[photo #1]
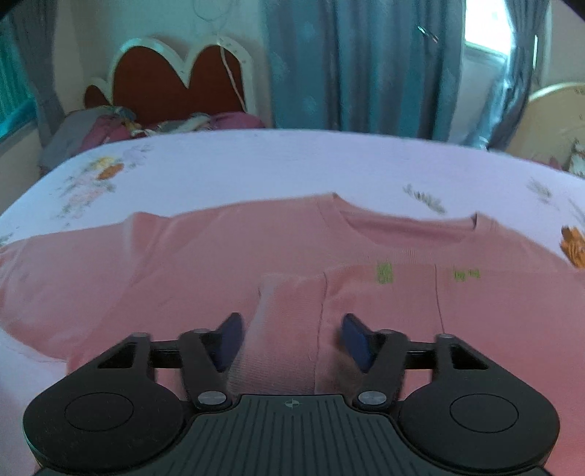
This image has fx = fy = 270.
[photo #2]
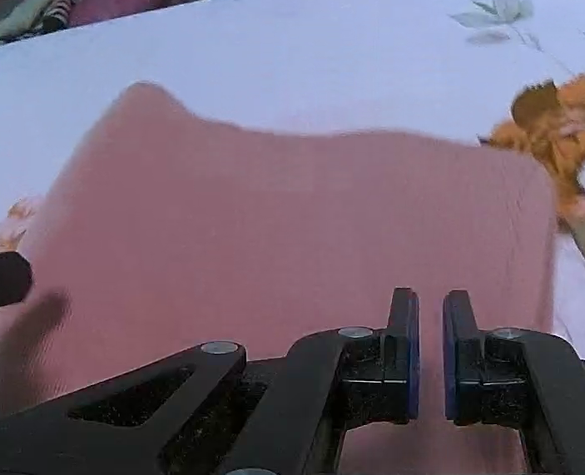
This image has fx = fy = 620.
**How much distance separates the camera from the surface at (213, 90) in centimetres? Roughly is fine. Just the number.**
43

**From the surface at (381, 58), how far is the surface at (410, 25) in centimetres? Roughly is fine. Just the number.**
4

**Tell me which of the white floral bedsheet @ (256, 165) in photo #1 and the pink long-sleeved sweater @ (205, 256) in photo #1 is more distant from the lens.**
white floral bedsheet

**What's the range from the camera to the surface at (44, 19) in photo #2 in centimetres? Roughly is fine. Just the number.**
129

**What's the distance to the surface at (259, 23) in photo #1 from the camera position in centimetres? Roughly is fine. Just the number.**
93

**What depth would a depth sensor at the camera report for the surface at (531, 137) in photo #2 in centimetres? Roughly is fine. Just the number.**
31

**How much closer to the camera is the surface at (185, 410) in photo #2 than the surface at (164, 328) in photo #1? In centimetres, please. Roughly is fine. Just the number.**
10

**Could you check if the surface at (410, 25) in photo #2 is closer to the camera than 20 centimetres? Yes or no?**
no

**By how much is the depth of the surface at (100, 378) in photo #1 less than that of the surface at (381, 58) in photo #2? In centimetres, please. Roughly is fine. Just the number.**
34

